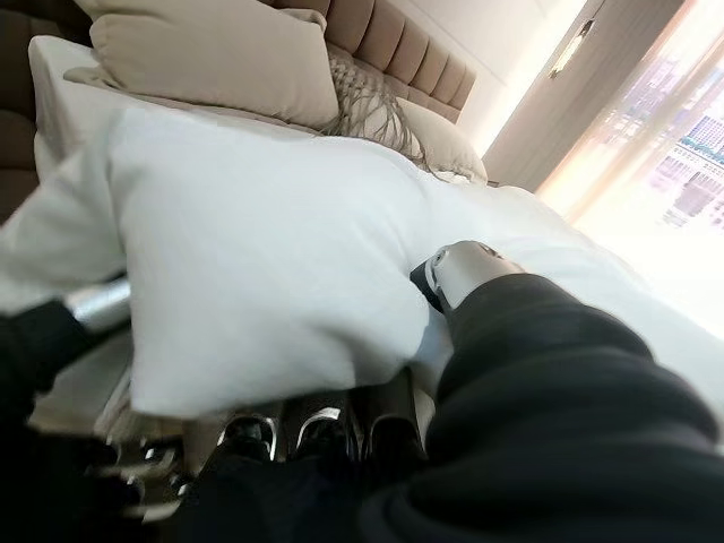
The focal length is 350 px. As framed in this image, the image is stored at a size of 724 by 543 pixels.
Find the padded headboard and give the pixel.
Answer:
(395, 50)

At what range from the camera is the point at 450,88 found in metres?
1.814

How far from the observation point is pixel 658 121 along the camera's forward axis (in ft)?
7.412

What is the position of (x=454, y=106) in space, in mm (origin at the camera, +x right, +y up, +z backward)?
(509, 922, -1919)

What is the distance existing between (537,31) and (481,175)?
3.369ft

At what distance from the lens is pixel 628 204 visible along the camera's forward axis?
8.318 feet

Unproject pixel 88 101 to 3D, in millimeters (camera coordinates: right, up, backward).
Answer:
(-448, 286, -573)

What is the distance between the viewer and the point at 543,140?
2649mm

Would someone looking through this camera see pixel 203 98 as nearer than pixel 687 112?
Yes

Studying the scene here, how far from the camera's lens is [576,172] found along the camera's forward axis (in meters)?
2.712

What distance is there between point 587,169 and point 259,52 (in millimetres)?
2680

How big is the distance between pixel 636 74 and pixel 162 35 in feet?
9.252

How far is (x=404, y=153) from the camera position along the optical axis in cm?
122.0

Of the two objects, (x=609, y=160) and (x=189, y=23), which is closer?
(x=189, y=23)

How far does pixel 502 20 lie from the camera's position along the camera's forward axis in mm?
1799

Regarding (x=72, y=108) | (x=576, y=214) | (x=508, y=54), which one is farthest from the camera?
(x=576, y=214)

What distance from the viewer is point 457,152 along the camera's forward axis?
1508mm

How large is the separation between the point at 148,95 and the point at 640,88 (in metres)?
2.884
